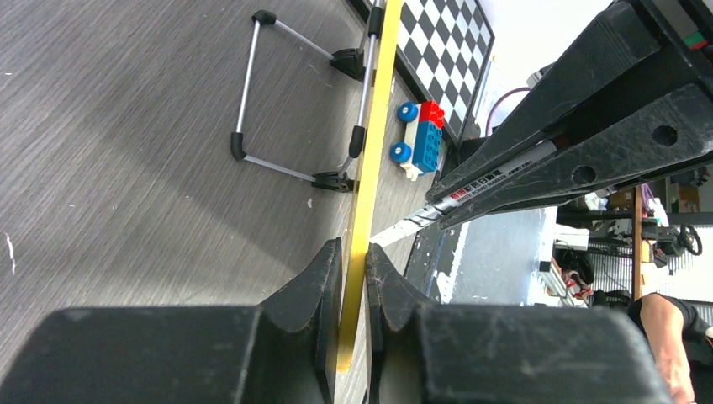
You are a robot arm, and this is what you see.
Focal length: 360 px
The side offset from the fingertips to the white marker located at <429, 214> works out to 1.7 inches to the right.
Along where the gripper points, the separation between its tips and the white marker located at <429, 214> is 1.7 inches.
